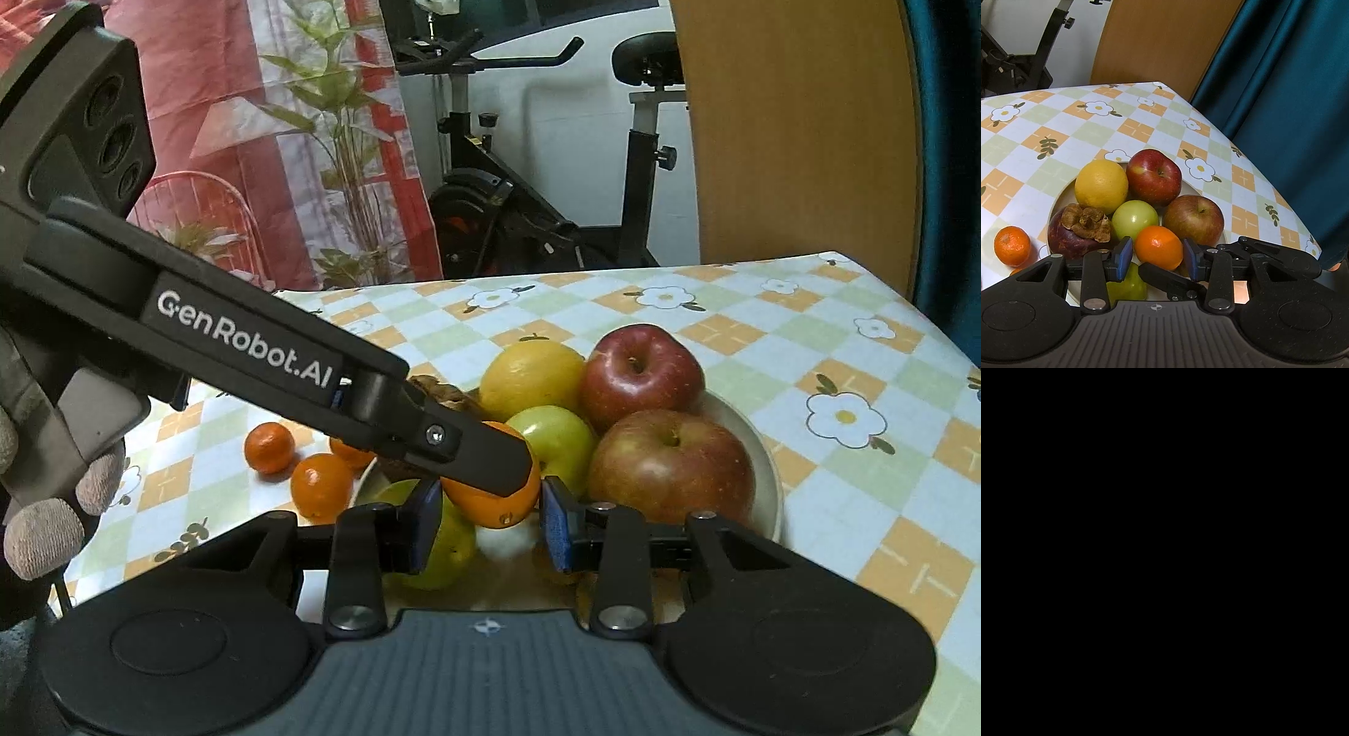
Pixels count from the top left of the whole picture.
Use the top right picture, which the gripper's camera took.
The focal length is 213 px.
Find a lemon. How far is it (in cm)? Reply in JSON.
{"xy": [1102, 183], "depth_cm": 19.2}
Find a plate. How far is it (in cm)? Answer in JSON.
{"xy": [1063, 195], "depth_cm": 20.1}
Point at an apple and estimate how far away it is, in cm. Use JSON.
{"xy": [1153, 176], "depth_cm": 21.5}
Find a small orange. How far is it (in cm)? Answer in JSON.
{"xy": [1158, 250], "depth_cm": 14.7}
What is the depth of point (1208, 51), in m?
0.479
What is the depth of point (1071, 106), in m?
0.342
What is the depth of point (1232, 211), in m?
0.310
